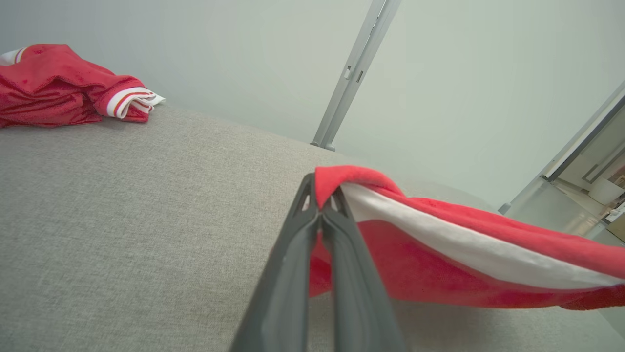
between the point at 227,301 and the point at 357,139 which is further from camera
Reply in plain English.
That would be the point at 357,139.
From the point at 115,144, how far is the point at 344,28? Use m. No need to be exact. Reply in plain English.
Straight line: 0.60 m.
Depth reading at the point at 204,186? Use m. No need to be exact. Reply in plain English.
I'd estimate 0.26 m.
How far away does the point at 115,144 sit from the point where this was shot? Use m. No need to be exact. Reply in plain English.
About 0.26 m from the camera.
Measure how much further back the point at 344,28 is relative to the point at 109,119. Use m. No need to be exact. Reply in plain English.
By about 0.34 m.
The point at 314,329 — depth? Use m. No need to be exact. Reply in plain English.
The point at 314,329 sits about 0.19 m away.
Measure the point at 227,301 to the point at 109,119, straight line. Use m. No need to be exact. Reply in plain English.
Close to 0.28 m.
